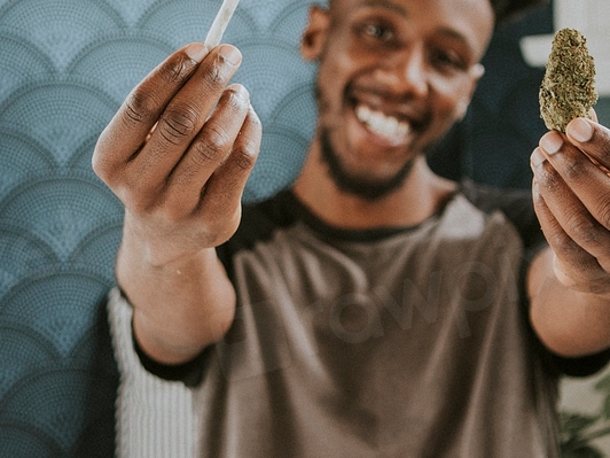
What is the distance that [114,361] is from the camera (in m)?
2.14

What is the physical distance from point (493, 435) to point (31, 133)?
35.1 inches

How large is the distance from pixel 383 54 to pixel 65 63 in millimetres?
579

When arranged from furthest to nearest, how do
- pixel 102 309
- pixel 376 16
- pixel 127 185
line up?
pixel 102 309, pixel 376 16, pixel 127 185

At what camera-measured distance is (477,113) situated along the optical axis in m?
2.46

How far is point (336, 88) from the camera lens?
1.83 m

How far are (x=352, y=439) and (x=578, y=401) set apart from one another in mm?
342

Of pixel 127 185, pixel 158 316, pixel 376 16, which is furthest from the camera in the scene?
pixel 376 16

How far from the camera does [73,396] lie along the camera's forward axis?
6.99 feet

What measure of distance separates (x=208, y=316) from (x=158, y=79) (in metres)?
0.49

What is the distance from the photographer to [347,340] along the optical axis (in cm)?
176

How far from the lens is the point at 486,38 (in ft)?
6.08

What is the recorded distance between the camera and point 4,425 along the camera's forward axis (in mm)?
2067

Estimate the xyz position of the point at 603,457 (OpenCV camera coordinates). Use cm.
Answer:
(40, 30, 173)

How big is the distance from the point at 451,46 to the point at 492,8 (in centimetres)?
11

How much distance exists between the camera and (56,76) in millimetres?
2100

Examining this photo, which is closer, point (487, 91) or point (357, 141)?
point (357, 141)

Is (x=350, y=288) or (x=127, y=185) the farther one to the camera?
(x=350, y=288)

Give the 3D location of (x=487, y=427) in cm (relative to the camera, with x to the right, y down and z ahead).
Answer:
(23, 25, 166)

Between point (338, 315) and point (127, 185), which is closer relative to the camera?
point (127, 185)

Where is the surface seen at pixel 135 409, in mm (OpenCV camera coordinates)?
(-267, 284, 2064)

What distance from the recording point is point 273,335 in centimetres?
171

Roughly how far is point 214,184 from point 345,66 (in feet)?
2.17
